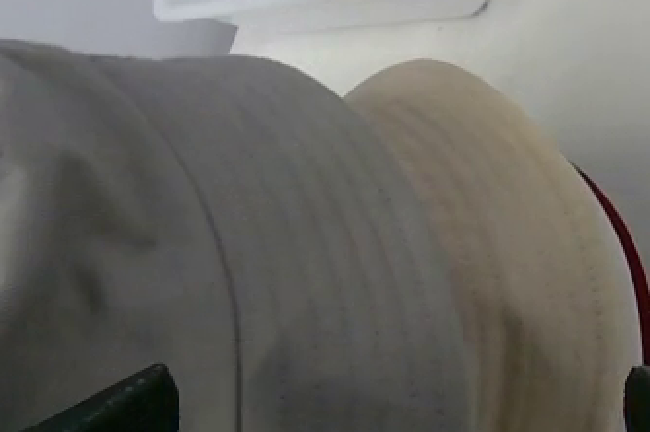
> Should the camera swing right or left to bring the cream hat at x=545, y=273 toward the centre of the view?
right
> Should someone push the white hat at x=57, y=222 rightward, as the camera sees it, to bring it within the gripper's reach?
yes
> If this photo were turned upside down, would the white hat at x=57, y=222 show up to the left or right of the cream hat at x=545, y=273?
right
